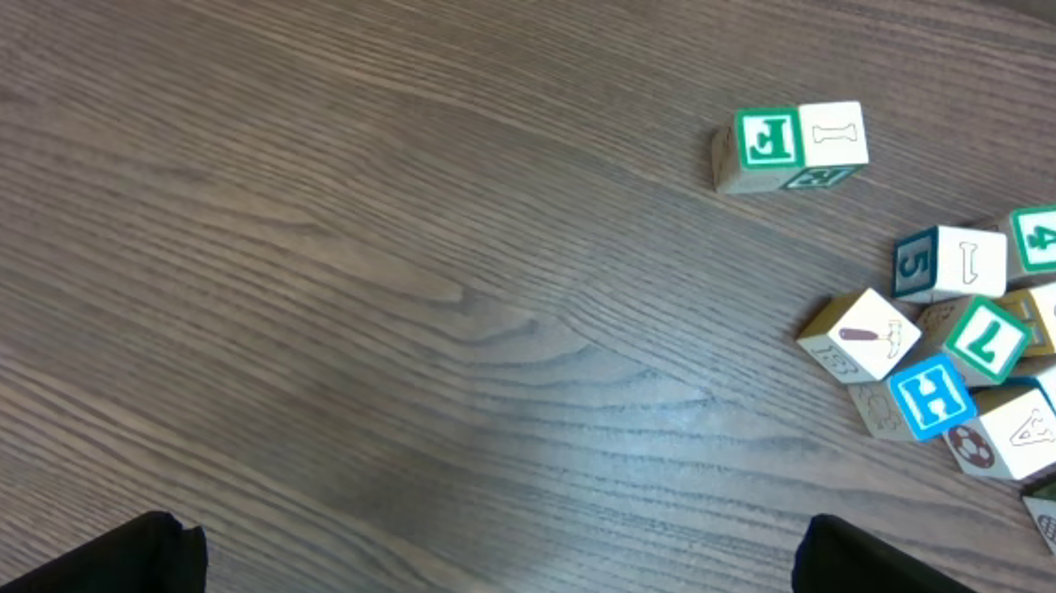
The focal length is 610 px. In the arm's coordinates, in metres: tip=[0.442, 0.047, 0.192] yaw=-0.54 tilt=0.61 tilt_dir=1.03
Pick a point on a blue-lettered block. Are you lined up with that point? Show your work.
Blue-lettered block: pixel (930, 393)
Where the gripper would land, going straight down: (470, 470)
Error right in the image ≈ 0.200 m
Error up in the image ≈ 0.037 m
Image right, in the arm's axes = (cos(yaw), sin(yaw)) = (cos(-0.54), sin(-0.54)) = (0.858, -0.514)
Image up, in the arm's axes = (-sin(yaw), cos(yaw)) = (0.514, 0.858)
Move = error right * image right + error up * image up = 0.200 * (0.858, -0.514) + 0.037 * (0.514, 0.858) = (0.191, -0.071) m
New position = tip + move = (0.442, 0.047) + (0.191, -0.071) = (0.633, -0.024) m
Distance to move = sqrt(0.191^2 + (-0.071)^2) = 0.204 m
Lined up (within 0.02 m)? 0.204 >= 0.02, so no
